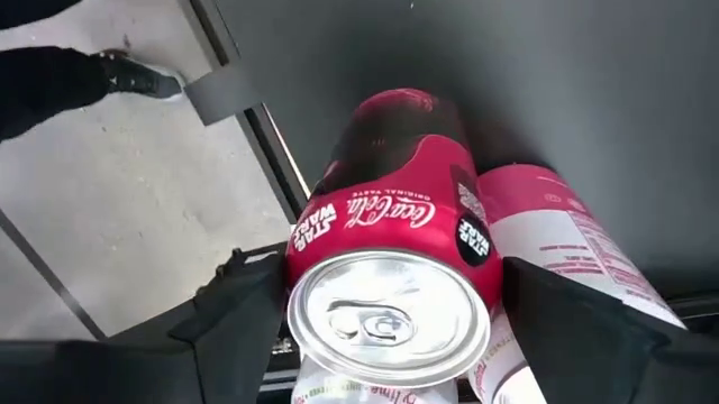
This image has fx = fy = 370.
**Sliding the pink can at (x=569, y=253) straight sideways out of the frame, which way is the longer trip, left or right?**
left

**Which direction, right or left, do you sweep the pink can at (x=569, y=253) to get it closer to the gripper, as the camera sees it?**
left

